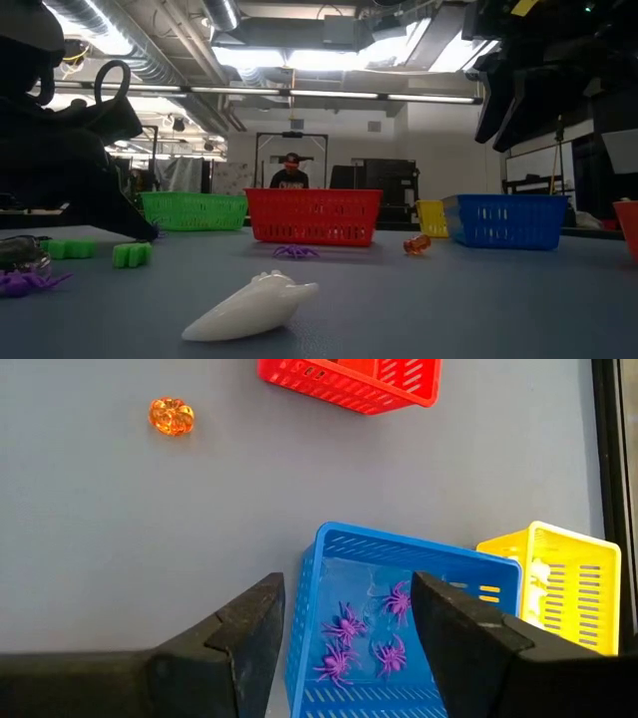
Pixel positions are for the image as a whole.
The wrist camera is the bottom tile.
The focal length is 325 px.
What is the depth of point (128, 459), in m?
0.182
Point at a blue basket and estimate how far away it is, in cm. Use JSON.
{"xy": [400, 619], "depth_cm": 24.3}
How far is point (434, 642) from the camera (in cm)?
9.0
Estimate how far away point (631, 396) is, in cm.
36.5
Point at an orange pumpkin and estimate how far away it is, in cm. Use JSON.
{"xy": [170, 416], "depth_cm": 18.0}
